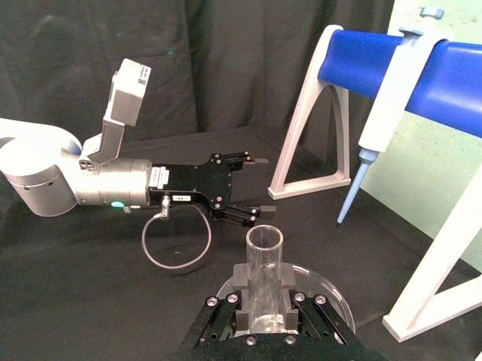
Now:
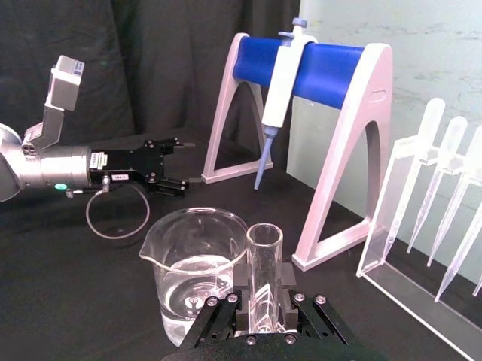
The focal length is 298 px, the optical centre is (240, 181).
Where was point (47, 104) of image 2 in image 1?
[106, 118]
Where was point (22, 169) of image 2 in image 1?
[79, 186]
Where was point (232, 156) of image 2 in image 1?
[304, 168]
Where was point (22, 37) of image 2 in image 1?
[93, 29]
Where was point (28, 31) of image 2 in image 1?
[100, 24]
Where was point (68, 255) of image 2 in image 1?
[121, 277]
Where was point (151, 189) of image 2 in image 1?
[215, 215]
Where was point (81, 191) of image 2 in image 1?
[139, 206]
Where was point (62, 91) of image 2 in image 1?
[124, 104]
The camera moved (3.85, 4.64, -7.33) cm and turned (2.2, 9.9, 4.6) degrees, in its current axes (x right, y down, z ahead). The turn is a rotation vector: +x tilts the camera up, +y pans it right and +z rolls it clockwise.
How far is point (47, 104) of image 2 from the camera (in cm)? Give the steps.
In image 1: (106, 118)
Lens distortion: small
With the camera's turn undone = (106, 118) rotated by (-2.2, -9.9, -4.6) degrees = (35, 138)
Parallax in y = 138 - 104 = 34 px
Pixels from centre = 138 - 181 = -43 px
Depth = (focal length * move down - pixels from centre * move ahead) / parallax = (298 * 4.64 - (-43) * (-7.33)) / 34 = (1382.72 - 315.19) / 34 = 1067.53 / 34 = 31.4 cm
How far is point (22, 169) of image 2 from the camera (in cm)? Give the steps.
In image 1: (79, 186)
Lens distortion: small
With the camera's turn undone = (79, 186) rotated by (-2.2, -9.9, -4.6) degrees = (6, 216)
Parallax in y = 216 - 169 = 47 px
Pixels from centre = 216 - 181 = 35 px
Depth = (focal length * move down - pixels from centre * move ahead) / parallax = (298 * 4.64 - 35 * (-7.33)) / 47 = (1382.72 - (-256.55)) / 47 = 1639.27 / 47 = 34.9 cm
